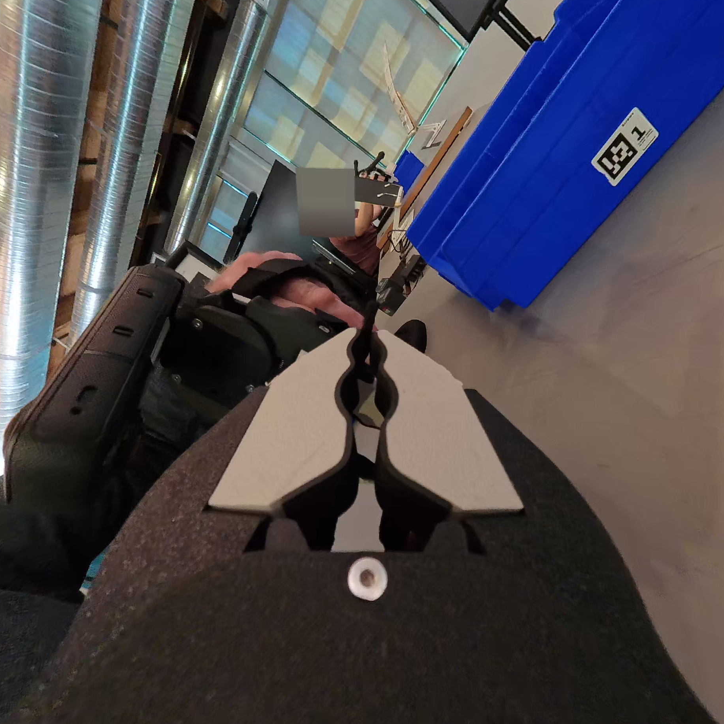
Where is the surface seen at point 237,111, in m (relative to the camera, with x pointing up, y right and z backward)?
(3.301, -1.616, -4.170)

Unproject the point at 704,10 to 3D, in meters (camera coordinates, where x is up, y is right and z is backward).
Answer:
(0.225, 0.220, -0.197)

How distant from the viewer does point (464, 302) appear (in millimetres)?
412

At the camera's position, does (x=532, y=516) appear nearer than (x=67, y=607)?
Yes

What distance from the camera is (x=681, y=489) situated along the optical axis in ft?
0.437

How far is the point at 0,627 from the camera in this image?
24.9 cm

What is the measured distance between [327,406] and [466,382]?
254 millimetres

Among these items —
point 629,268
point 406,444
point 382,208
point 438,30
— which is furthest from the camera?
point 438,30

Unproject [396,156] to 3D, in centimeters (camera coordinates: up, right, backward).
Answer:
(284.2, 48.7, -434.8)

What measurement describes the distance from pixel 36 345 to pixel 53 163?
5.966 feet

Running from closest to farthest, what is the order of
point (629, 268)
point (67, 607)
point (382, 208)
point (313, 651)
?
point (313, 651) < point (629, 268) < point (67, 607) < point (382, 208)

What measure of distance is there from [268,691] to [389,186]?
1.694 m

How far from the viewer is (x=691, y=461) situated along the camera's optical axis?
0.134 metres

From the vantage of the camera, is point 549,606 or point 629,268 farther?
point 629,268

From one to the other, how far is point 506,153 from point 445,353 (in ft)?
0.875

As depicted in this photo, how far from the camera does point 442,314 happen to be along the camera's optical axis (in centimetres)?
45.3

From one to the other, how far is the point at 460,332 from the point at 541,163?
7.22 inches

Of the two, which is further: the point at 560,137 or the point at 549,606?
the point at 560,137

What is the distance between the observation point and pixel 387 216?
6.721ft

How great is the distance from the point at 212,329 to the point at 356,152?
16.926 feet

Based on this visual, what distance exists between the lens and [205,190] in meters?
4.286

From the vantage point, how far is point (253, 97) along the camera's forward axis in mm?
4177

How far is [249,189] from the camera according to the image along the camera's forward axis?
177.67 inches
